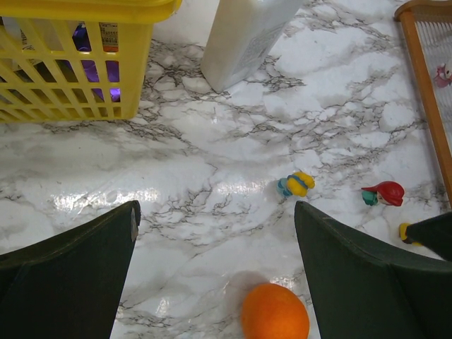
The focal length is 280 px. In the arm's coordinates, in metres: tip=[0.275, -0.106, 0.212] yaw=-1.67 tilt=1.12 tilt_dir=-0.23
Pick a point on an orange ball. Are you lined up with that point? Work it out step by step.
Orange ball: at (273, 312)
Going straight down, the gripper lands at: (179, 224)
Error right in the picture ≈ 0.090 m
Error up in the picture ≈ -0.089 m
Picture right, in the arm's axes = (cos(yaw), sin(yaw)) = (cos(-1.67), sin(-1.67)) = (-0.099, -0.995)
Picture up, in the arm's axes = (-sin(yaw), cos(yaw)) = (0.995, -0.099)
Move = error right · picture right + error up · picture up = 0.090 · (-0.099, -0.995) + (-0.089) · (0.995, -0.099) = (-0.097, -0.081) m
Goal = tip + move = (0.275, -0.106) + (-0.097, -0.081) = (0.178, -0.187) m
Distance to move = √((-0.097)² + (-0.081)²) = 0.126 m
Lined up (within 0.02 m)? 0.126 ≥ 0.02, so no
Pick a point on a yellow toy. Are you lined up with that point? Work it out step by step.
Yellow toy: at (297, 183)
Going straight down, the gripper lands at: (179, 224)
Error right in the picture ≈ 0.134 m
Error up in the picture ≈ 0.048 m
Picture right, in the arm's axes = (cos(yaw), sin(yaw)) = (cos(-1.67), sin(-1.67)) = (-0.099, -0.995)
Picture up, in the arm's axes = (-sin(yaw), cos(yaw)) = (0.995, -0.099)
Move = error right · picture right + error up · picture up = 0.134 · (-0.099, -0.995) + 0.048 · (0.995, -0.099) = (0.034, -0.138) m
Goal = tip + move = (0.275, -0.106) + (0.034, -0.138) = (0.309, -0.244) m
Distance to move = √(0.034² + (-0.138)²) = 0.142 m
Lined up (within 0.02 m)? 0.142 ≥ 0.02, so no
